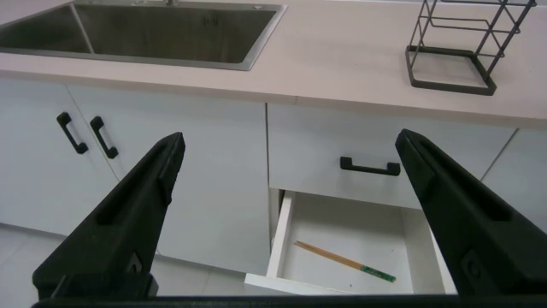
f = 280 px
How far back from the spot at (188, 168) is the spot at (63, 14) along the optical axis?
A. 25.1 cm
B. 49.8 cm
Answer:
A
